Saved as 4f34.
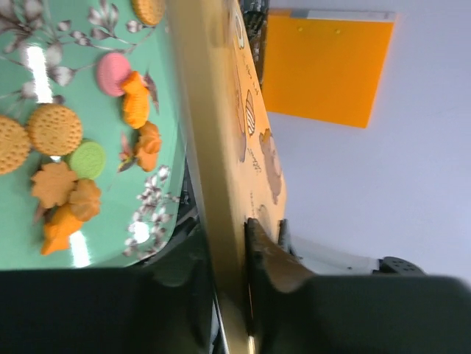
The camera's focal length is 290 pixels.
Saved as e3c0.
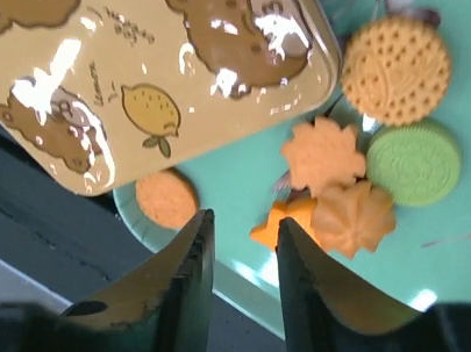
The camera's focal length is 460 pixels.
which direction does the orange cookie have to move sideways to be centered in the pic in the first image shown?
Right
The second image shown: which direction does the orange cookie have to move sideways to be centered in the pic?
Left
